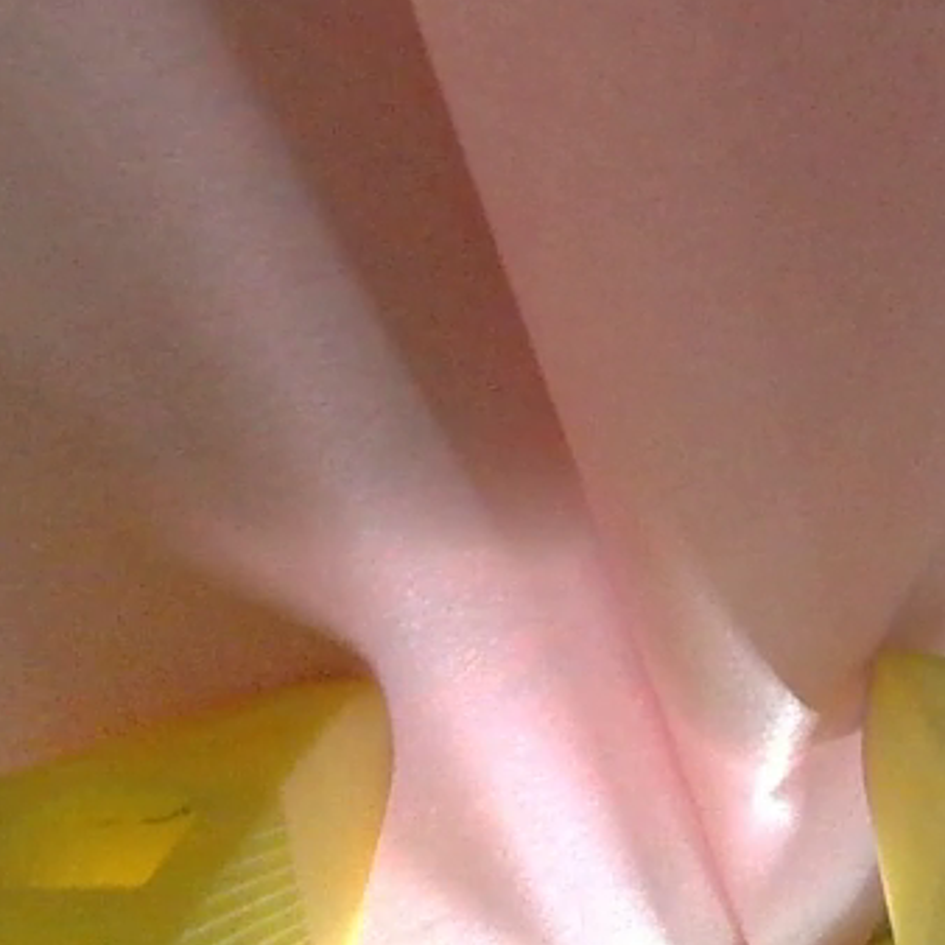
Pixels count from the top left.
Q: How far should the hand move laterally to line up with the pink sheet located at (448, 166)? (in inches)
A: 0.5 inches left.
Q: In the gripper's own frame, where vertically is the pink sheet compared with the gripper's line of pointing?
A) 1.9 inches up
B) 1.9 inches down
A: A
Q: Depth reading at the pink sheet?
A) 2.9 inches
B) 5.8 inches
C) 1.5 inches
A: A
